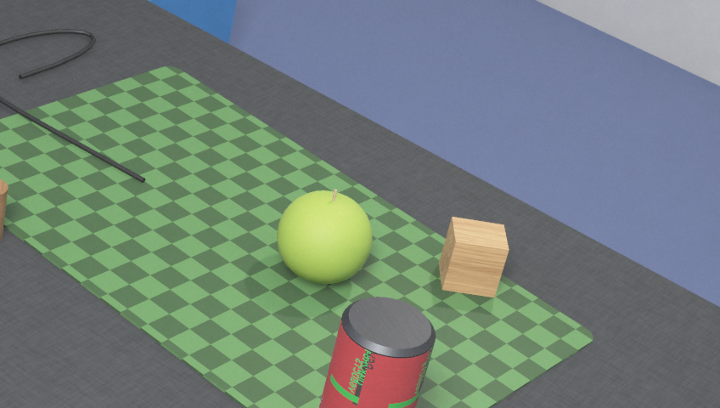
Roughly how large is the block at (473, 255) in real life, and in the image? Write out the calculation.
Actual size ≈ 6.1 cm
Edges: (467, 293), (479, 221)
Size in pixels = sqrt((479 - 467)^2 + (293 - 221)^2) = 73 px
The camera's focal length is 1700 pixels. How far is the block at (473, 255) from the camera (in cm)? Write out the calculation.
Distance from the camera = focal length * actual size / size in pixels = 1700 * 6.1 / 73 = 142.1 cm
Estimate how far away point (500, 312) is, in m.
1.422
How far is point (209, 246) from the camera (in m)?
1.414
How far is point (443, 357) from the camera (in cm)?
135.2
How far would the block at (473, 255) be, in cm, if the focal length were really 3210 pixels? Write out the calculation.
Distance from the camera = focal length * actual size / size in pixels = 3210 * 6.1 / 73 = 268.2 cm
